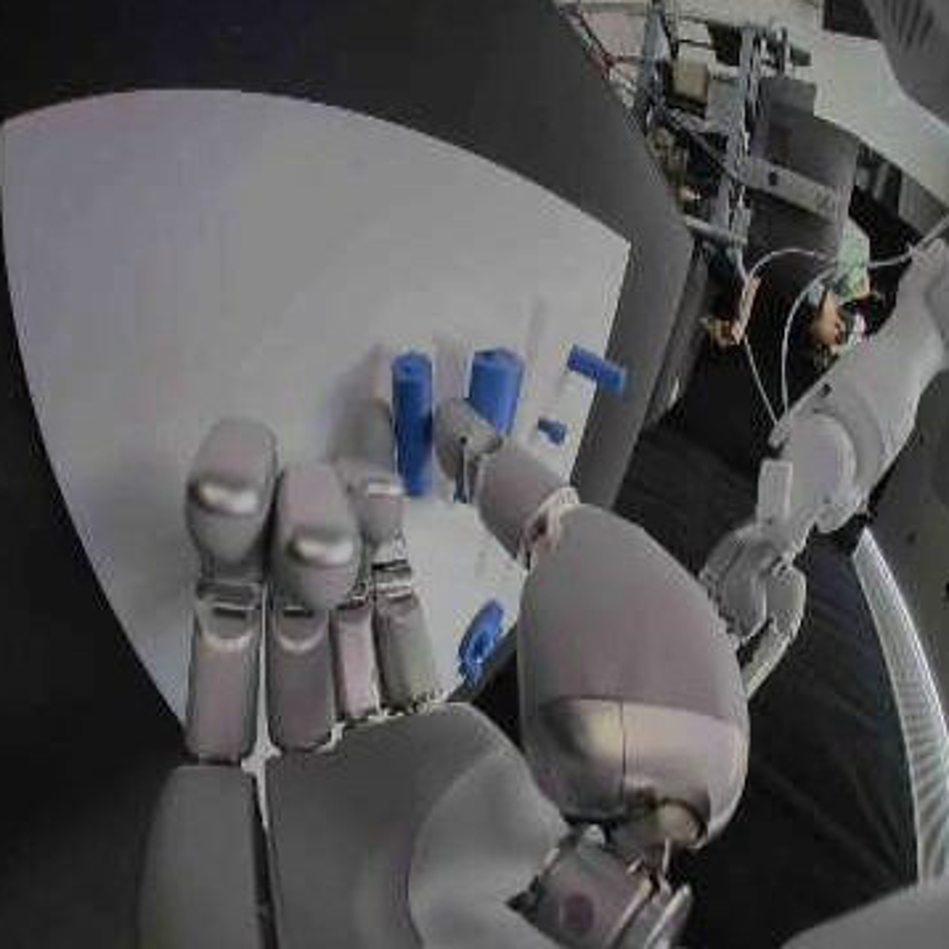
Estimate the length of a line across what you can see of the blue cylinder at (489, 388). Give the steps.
Actual size ~ 2.2 cm
Opposite edges: (471, 385), (518, 393)
Apparent size = sqrt((518 - 471)**2 + (393 - 385)**2) = 48 px
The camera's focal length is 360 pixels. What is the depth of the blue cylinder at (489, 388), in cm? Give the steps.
Distance from the camera = focal length * actual size / apparent size = 360 * 2.2 / 48 = 16.5 cm
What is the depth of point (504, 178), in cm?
14.9
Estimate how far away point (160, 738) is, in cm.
12.1
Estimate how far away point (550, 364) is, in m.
0.24
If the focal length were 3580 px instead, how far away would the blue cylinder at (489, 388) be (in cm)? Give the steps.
Distance from the camera = focal length * actual size / apparent size = 3580 * 2.2 / 48 = 164.1 cm
